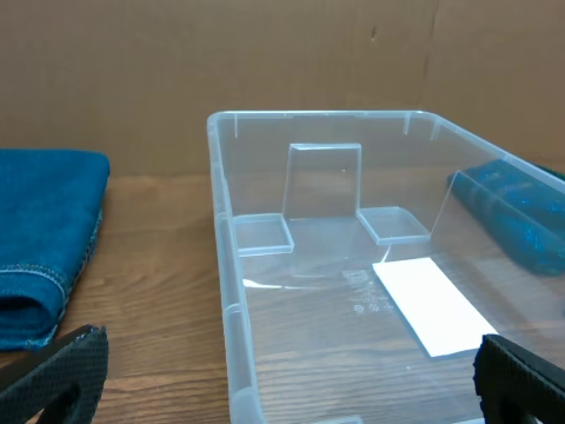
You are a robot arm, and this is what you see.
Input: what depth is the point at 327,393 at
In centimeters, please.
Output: 27.6 cm
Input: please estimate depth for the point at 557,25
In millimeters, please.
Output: 618 mm
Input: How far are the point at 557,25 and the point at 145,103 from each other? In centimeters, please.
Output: 67.2 cm
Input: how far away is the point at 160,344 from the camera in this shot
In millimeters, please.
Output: 310 mm
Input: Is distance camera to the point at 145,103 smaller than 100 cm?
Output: yes
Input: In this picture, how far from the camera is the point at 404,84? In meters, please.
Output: 0.614 m
